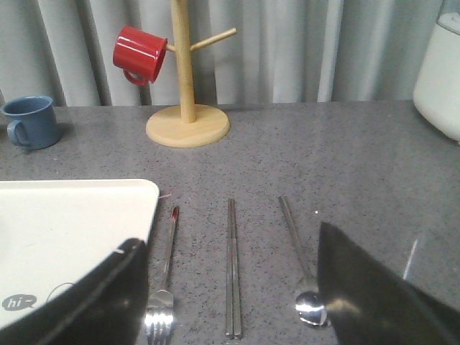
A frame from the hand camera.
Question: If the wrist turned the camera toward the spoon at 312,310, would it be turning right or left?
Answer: Right

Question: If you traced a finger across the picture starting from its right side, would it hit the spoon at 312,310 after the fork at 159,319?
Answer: No

